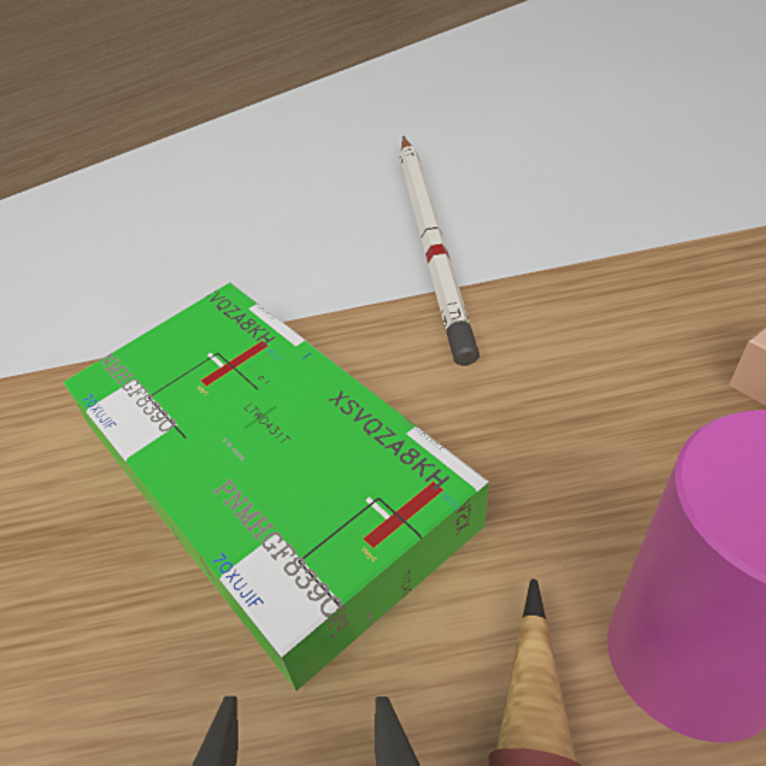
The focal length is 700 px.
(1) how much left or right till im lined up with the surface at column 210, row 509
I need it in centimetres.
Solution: The lateral shift required before the jaws line up with the surface at column 210, row 509 is 2.4 cm left.
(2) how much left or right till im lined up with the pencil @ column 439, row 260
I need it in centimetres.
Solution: The lateral shift required before the jaws line up with the pencil @ column 439, row 260 is 4.7 cm right.
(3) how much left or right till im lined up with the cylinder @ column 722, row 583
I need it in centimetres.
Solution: The lateral shift required before the jaws line up with the cylinder @ column 722, row 583 is 6.3 cm right.
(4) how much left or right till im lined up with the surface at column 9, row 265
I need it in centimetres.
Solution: The lateral shift required before the jaws line up with the surface at column 9, row 265 is 13.0 cm left.
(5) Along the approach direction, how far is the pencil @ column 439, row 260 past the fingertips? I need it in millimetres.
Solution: The fingertips would come level with the pencil @ column 439, row 260 after a forward move of 146 mm.
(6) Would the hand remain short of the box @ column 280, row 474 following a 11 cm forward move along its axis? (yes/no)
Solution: no
